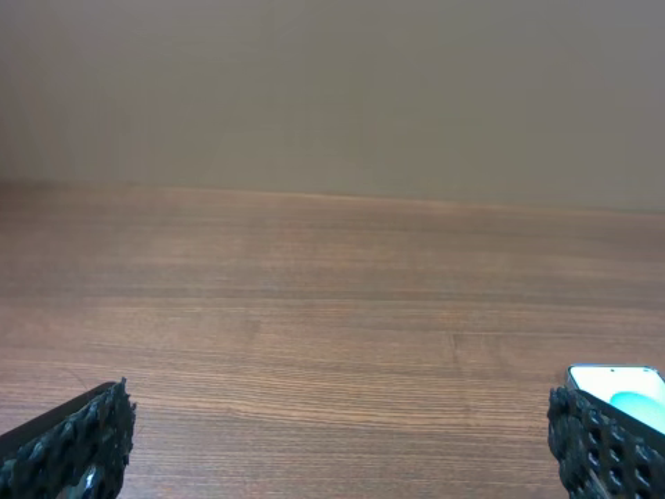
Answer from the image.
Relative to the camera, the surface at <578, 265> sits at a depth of 48 cm.
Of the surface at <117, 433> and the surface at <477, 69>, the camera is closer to the surface at <117, 433>.
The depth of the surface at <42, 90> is 59 cm.
